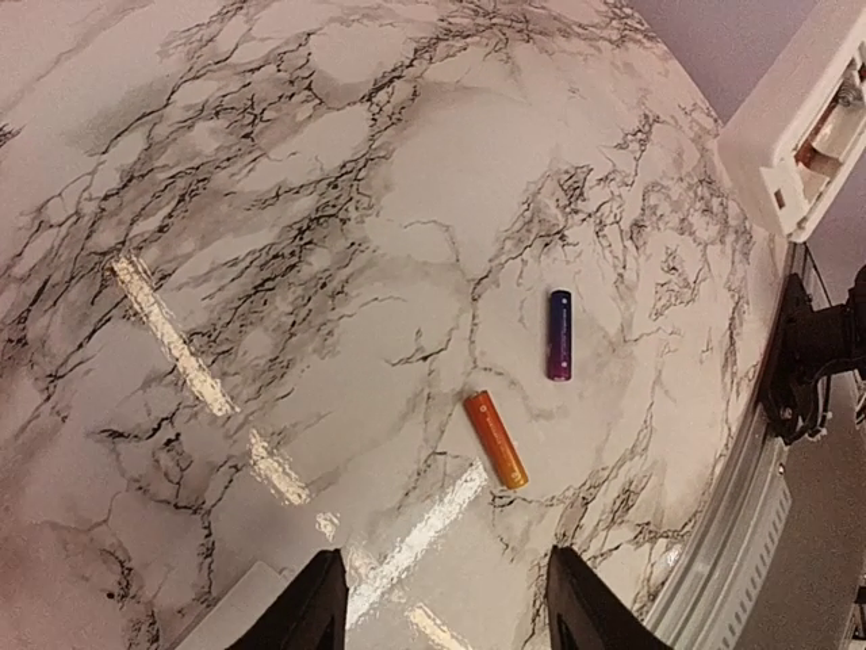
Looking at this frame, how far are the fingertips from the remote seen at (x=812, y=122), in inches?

5.5 inches

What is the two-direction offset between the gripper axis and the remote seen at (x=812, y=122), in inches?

right: 3.5 inches, up: 4.0 inches

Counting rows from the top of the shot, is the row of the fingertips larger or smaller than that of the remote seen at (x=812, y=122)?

larger

